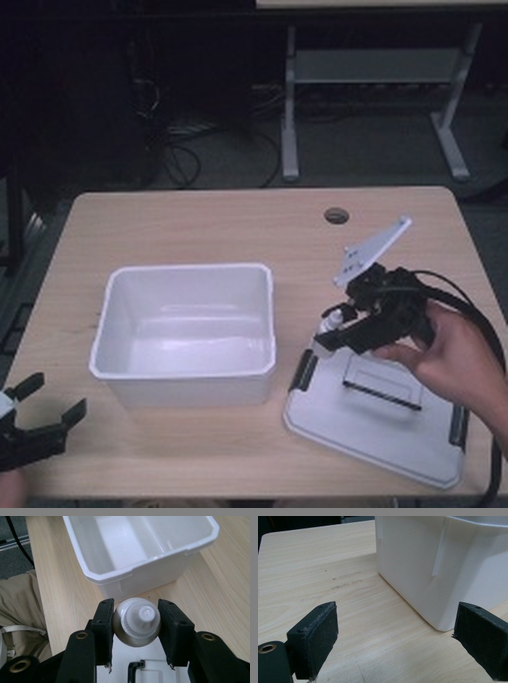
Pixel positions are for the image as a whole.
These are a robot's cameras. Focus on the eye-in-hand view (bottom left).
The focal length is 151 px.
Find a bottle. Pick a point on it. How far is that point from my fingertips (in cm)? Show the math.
Where the fingertips would meet: pixel (132, 611), depth: about 11.2 cm
Bottle: pixel (137, 627), depth: about 8.2 cm
Ahead = object depth - fingertip depth = 8.2 - 11.2 = -3.0 cm
Right of the fingertips: about 0.0 cm
Down from the fingertips: about 0.6 cm
Distance = sqrt(ahead^2 + right^2 + down^2) = sqrt((-3.0)^2 + 0.0^2 + 0.6^2) = 3.1 cm
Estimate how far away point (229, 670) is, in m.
0.050
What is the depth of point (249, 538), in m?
0.340
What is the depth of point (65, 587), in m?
0.312
